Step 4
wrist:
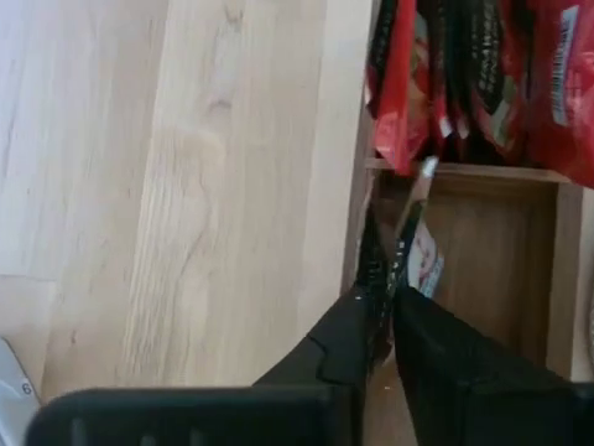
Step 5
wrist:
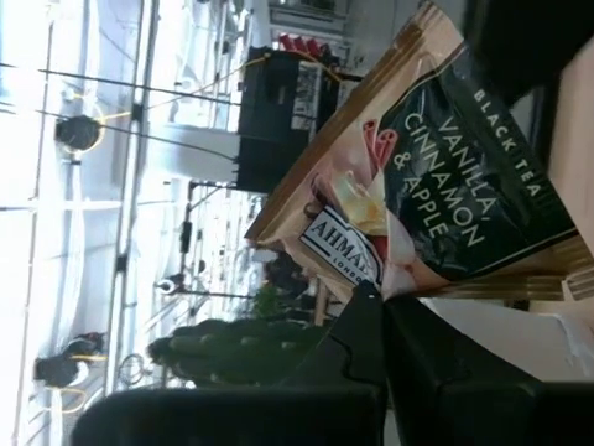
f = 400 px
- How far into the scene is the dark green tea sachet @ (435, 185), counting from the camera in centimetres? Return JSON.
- {"result_cm": 9.2}
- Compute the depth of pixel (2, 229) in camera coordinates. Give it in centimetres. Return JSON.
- {"result_cm": 333.1}
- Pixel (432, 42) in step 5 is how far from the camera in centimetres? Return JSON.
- {"result_cm": 8.9}
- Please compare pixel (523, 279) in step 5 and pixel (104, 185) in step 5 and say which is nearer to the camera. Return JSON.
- {"result": "pixel (523, 279) in step 5"}
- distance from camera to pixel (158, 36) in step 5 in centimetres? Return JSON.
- {"result_cm": 389.2}
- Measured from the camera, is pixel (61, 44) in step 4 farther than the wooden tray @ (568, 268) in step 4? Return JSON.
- {"result": true}
